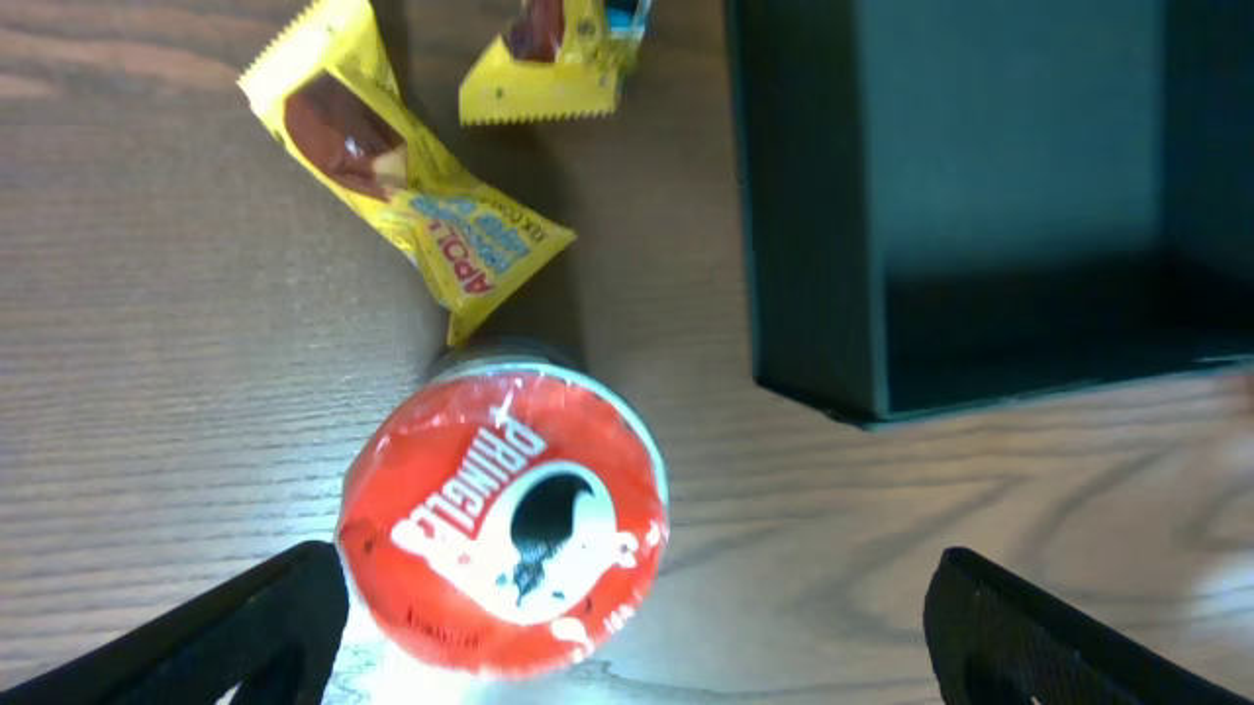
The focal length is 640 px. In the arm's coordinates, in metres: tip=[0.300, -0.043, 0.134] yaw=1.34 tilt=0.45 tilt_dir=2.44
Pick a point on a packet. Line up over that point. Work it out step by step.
Packet: pixel (545, 75)
Spot straight below the gripper: (582, 495)
Gap right in the picture ≈ -0.003 m
Gap up in the picture ≈ 0.115 m
Picture right, in the arm's axes = (cos(yaw), sin(yaw)) = (cos(1.34), sin(1.34)) = (0.229, 0.973)
Picture up, in the arm's axes = (-sin(yaw), cos(yaw)) = (-0.973, 0.229)
Move = gap right × picture right + gap up × picture up = -0.003 × (0.229, 0.973) + 0.115 × (-0.973, 0.229) = (-0.113, 0.023) m
Goal = tip + move = (0.300, -0.043) + (-0.113, 0.023) = (0.187, -0.020) m
Length of the move = √((-0.113)² + 0.023²) = 0.115 m
Lined up already (within 0.02 m)? 0.115 ≥ 0.02, so no
